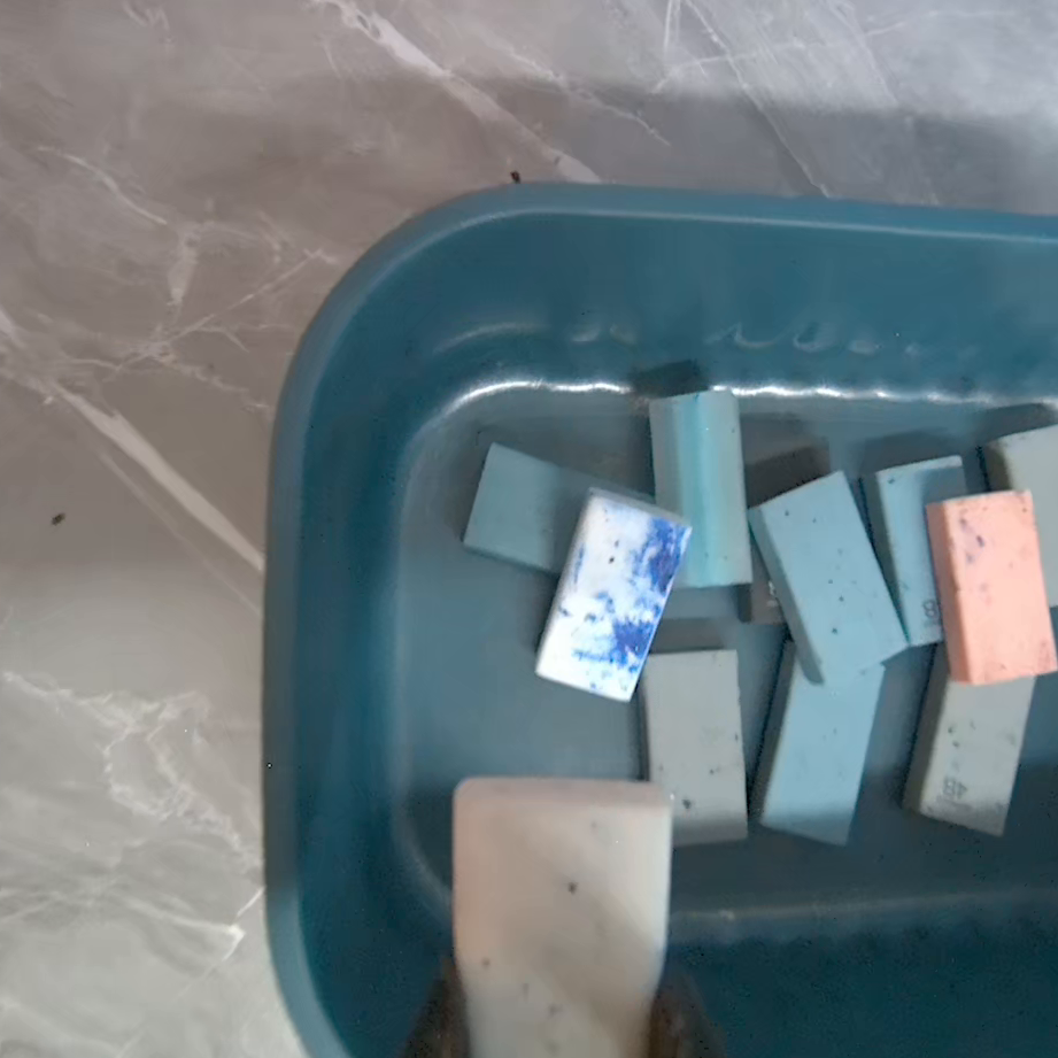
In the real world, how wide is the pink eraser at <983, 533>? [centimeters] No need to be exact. 3 centimeters
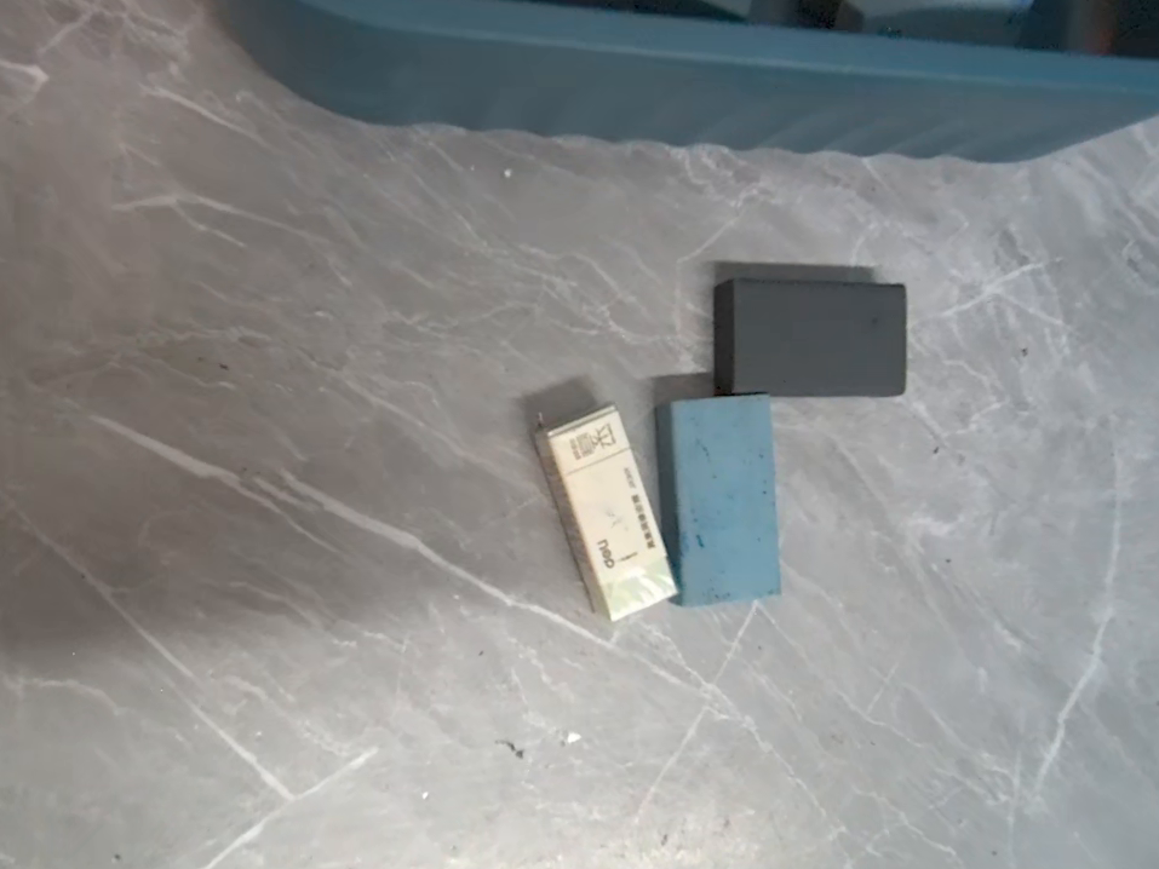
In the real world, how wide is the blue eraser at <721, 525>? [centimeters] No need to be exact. 3 centimeters
